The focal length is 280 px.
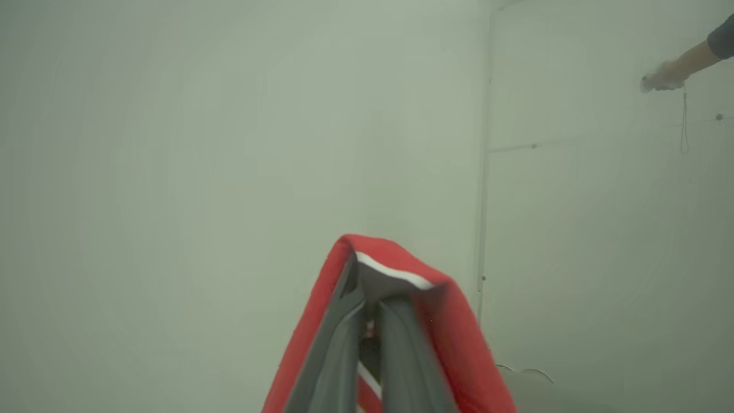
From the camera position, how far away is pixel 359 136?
0.65 metres

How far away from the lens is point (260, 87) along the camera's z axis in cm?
49.1

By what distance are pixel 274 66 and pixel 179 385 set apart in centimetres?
56.7

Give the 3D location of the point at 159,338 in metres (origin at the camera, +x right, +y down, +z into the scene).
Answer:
(-0.320, 0.169, 0.430)

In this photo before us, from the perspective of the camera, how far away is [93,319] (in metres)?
0.38

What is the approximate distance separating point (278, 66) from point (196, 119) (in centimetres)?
17.8

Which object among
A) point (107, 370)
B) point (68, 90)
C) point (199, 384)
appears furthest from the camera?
point (199, 384)

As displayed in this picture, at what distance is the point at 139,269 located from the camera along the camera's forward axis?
16.14 inches

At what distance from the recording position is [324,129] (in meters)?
0.59

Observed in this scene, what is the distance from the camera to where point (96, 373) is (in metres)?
0.38

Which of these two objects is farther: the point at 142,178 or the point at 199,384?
the point at 199,384

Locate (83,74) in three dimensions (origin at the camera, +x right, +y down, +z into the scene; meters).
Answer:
(-0.368, -0.203, 0.347)

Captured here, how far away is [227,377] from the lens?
1.646 feet

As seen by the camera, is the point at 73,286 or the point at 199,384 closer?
the point at 73,286

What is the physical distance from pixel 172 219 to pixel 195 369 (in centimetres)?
25.2

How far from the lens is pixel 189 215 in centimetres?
44.7

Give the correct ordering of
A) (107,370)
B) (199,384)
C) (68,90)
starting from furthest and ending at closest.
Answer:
(199,384)
(107,370)
(68,90)

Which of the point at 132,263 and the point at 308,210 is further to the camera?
the point at 308,210

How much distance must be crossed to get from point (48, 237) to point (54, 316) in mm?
107

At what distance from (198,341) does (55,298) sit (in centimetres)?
19.6

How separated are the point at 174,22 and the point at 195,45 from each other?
0.04m

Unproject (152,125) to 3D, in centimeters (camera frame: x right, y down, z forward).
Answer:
(-31.6, -15.5, 41.0)

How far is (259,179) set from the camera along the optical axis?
507 millimetres
